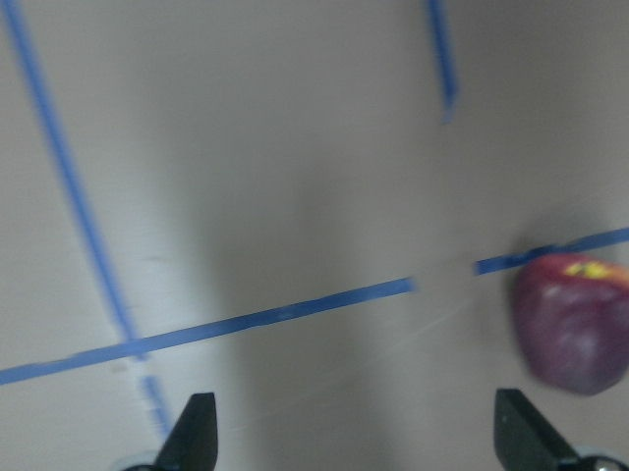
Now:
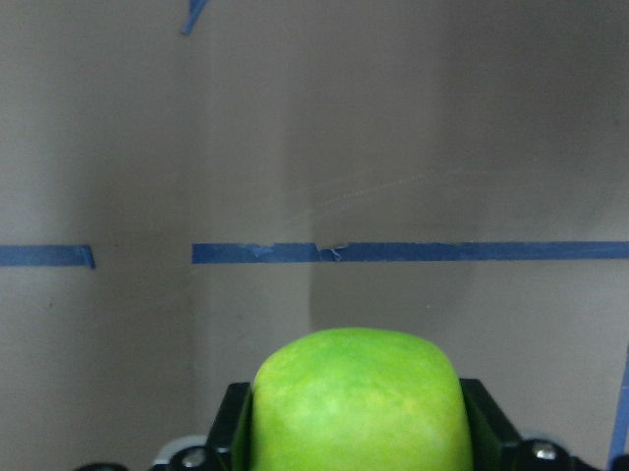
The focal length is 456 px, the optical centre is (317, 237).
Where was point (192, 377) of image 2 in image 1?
[482, 355]
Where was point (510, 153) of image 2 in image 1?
out of view
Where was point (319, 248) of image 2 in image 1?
[558, 246]
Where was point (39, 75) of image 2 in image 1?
[363, 173]
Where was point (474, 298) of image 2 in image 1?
out of view
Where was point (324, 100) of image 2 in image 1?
[547, 143]
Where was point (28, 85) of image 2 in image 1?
[357, 182]
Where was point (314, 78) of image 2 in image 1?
[537, 130]
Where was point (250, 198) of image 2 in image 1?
[506, 222]
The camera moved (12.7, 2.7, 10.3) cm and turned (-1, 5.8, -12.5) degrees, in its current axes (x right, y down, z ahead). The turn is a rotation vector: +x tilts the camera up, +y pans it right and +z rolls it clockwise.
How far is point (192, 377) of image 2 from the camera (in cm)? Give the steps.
Match in image 1: (482, 355)
Lens distortion: small
Corrected for the turn = (482, 355) rotated by (1, -5.8, 12.5) degrees = (404, 370)
Shift in x = 404 − 192 = 212 px
Pixels from centre = 404 − 317 = 87 px
Depth = (focal length × move right − pixels from centre × move ahead) ÷ shift = (456 × 12.7 − 87 × 10.3) ÷ 212 = (5791.2 − 896.1) ÷ 212 = 4895.1 ÷ 212 = 23.1 cm
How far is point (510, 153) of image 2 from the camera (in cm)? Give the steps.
Match in image 1: out of view, so can't triangulate
Estimated depth ≈ 22.8 cm
